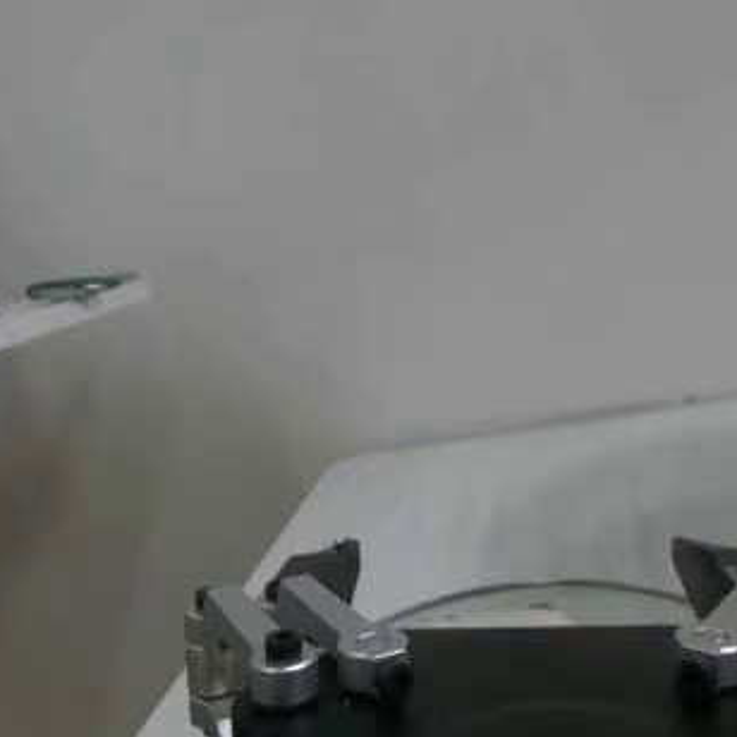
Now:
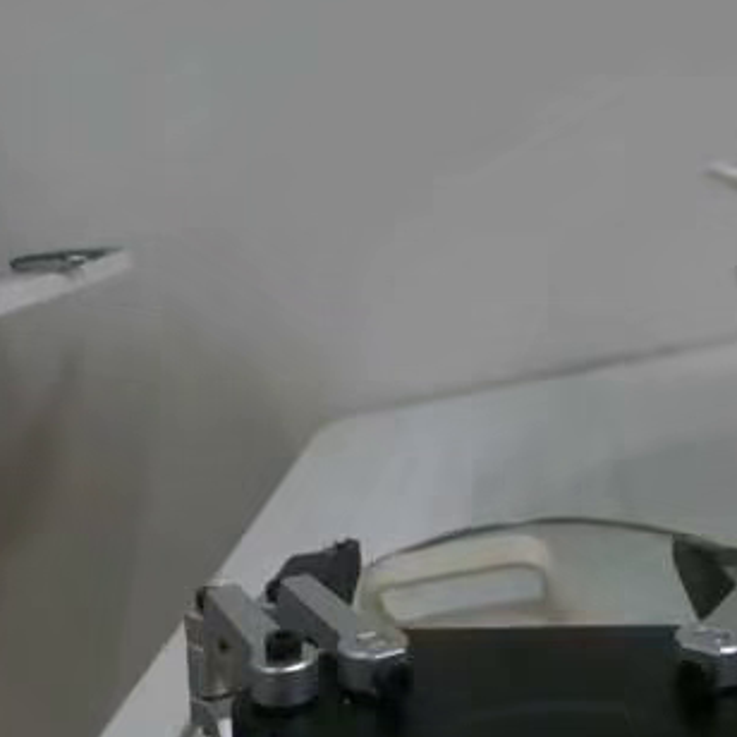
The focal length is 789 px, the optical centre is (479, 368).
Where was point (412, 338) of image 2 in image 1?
[429, 377]
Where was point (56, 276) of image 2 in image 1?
[71, 304]
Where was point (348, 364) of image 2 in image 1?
[362, 401]
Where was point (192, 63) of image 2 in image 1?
[220, 92]
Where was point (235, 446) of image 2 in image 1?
[244, 478]
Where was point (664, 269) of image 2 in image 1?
[689, 317]
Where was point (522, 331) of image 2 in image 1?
[542, 374]
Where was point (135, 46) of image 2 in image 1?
[163, 73]
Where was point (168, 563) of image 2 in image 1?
[169, 594]
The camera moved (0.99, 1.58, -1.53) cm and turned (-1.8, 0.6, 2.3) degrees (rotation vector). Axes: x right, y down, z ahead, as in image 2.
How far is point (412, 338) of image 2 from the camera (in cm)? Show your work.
Match in image 1: (429, 377)
Lens distortion: small
Corrected for the turn = (429, 377) rotated by (1.8, -0.6, -2.3) degrees = (421, 354)
Shift in y = 354 - 338 = 16 px
Pixels from centre = 354 - 368 = -14 px
Depth = (focal length × move down - pixels from centre × move ahead) / shift = (789 × 1.58 - (-14) × (-1.53)) / 16 = (1246.62 - 21.42) / 16 = 1225.2 / 16 = 76.6 cm
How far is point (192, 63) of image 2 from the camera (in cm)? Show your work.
Match in image 1: (220, 92)
Lens distortion: small
Corrected for the turn = (220, 92) rotated by (1.8, -0.6, -2.3) degrees = (196, 74)
Shift in y = 74 - 63 = 11 px
Pixels from centre = 74 - 368 = -294 px
Depth = (focal length × move down - pixels from centre × move ahead) / shift = (789 × 1.58 - (-294) × (-1.53)) / 11 = (1246.62 - 449.82) / 11 = 796.8 / 11 = 72.4 cm
